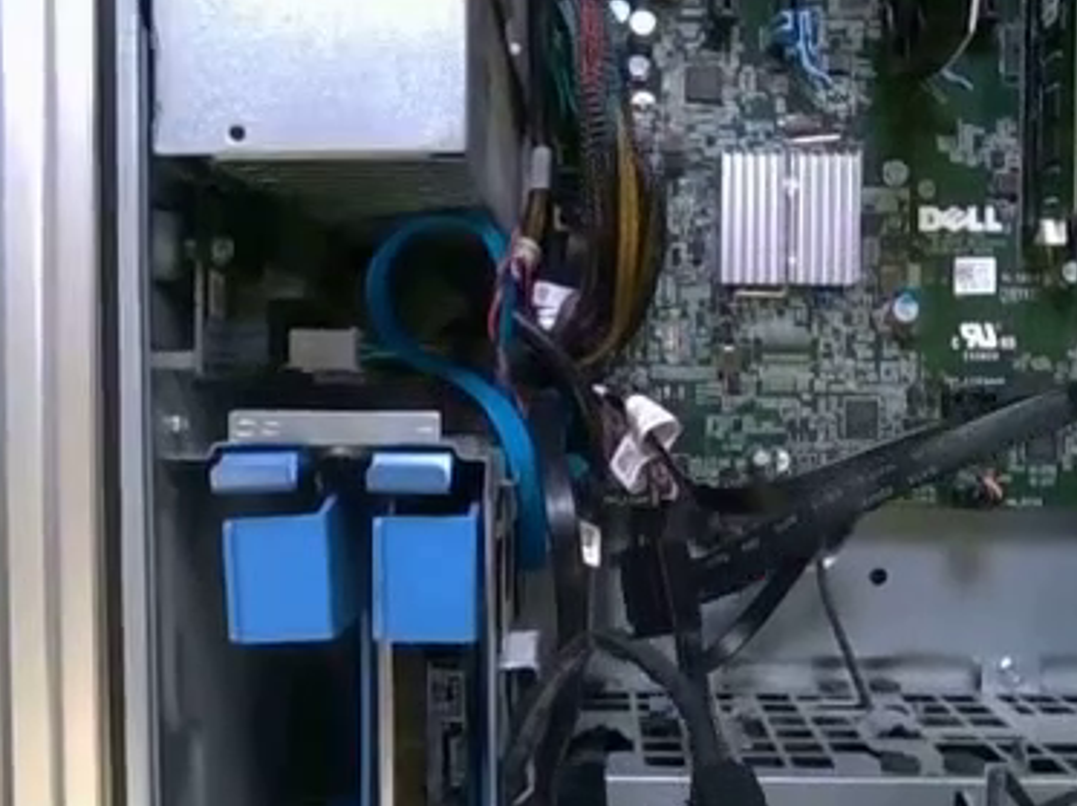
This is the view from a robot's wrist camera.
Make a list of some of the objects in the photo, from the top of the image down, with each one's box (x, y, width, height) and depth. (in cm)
1. blue cable: [364, 214, 185, 355]; 27.5 cm
2. black sleeved cable: [514, 309, 92, 171]; 28.7 cm
3. black sleeved cable: [528, 396, 64, 251]; 26.6 cm
4. black sleeved cable: [658, 425, 289, 92]; 36.4 cm
5. black sleeved cable: [693, 560, 115, 119]; 36.1 cm

